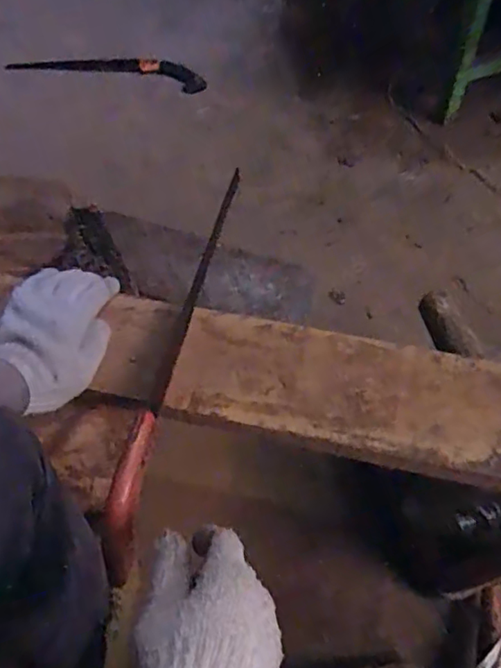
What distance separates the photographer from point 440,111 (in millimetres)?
1368

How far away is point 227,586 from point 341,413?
237 mm

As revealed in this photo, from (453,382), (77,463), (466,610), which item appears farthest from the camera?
(466,610)

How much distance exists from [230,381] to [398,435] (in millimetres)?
173

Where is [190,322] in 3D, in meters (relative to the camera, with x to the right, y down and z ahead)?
(-0.066, -0.012, 0.593)

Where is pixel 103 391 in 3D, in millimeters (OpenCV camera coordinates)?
(-149, 58, 549)

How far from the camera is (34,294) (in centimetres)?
57.3

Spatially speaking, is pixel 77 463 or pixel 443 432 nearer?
pixel 443 432

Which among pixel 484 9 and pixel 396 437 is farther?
pixel 484 9

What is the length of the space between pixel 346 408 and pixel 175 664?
0.291 meters

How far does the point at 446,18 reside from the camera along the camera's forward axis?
1.138m

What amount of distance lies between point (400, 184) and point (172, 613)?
43.80 inches

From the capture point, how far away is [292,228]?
4.101 feet

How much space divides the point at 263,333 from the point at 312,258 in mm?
649

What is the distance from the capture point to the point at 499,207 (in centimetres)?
125.6

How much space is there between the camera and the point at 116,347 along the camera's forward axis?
1.892 ft

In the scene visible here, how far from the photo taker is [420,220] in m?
1.221

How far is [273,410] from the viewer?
0.537 metres

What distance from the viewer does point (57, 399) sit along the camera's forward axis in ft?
1.737

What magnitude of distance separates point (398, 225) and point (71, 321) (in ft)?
2.858

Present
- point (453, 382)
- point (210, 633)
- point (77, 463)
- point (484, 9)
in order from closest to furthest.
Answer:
point (210, 633)
point (453, 382)
point (77, 463)
point (484, 9)

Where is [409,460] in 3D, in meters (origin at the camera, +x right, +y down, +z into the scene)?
(0.152, 0.122, 0.520)

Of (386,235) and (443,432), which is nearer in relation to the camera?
(443,432)
